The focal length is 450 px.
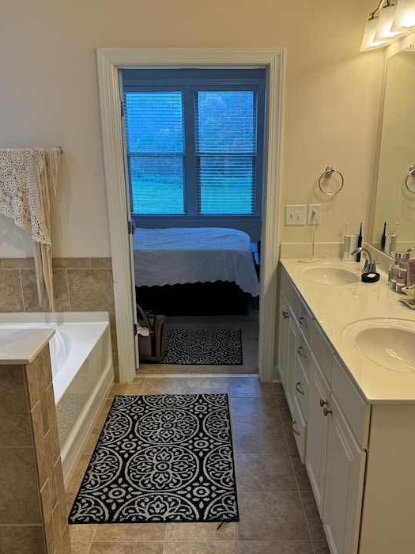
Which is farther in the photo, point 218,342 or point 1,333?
point 218,342

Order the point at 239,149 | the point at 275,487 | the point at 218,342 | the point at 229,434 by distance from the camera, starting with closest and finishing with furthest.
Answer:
the point at 275,487 < the point at 229,434 < the point at 218,342 < the point at 239,149

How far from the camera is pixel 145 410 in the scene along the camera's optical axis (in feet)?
9.35

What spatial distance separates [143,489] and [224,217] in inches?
186

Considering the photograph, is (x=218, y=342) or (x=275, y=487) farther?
(x=218, y=342)

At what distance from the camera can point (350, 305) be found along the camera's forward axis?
6.54 ft

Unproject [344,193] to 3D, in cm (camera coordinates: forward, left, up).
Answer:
(288, -88, 53)

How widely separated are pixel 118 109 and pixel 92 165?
1.22ft

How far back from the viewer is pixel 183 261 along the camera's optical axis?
14.0 ft

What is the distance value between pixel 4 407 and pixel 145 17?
2275 mm

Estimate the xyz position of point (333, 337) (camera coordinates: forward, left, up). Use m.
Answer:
(1.65, -0.47, -0.22)

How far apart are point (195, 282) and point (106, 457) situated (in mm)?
2148

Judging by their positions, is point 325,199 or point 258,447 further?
point 325,199

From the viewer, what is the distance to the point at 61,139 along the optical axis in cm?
283

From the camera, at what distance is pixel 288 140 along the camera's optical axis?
280 centimetres

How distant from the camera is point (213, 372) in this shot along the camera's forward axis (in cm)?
334

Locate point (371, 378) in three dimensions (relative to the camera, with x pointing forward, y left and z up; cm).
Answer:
(132, -49, -30)

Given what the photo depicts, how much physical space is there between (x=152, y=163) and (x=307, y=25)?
395cm

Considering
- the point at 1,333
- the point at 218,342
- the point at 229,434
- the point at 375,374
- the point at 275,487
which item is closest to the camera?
the point at 375,374

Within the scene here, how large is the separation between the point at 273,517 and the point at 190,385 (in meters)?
1.31

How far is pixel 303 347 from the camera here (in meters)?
2.17

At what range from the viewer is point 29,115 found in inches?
110

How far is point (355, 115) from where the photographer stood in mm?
2769
